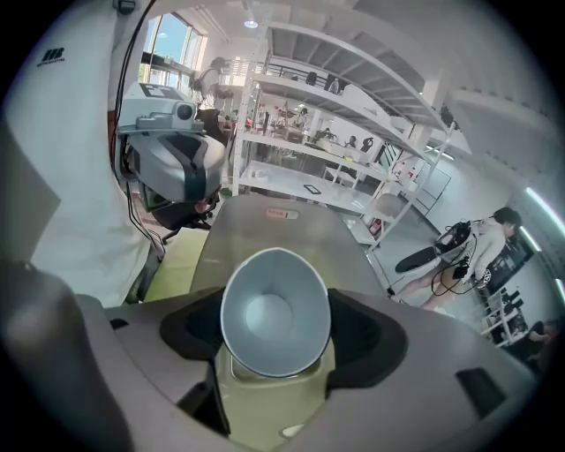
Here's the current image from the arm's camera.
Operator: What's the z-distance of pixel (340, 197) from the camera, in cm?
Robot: Estimated at 144 centimetres.
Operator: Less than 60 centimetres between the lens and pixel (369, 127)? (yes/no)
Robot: No.
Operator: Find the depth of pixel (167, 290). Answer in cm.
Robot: The depth is 29 centimetres.
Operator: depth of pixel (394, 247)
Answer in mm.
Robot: Estimated at 2180 millimetres.
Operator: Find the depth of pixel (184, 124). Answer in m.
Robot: Looks like 0.11 metres.
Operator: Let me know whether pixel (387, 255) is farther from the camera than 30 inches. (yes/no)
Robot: Yes.
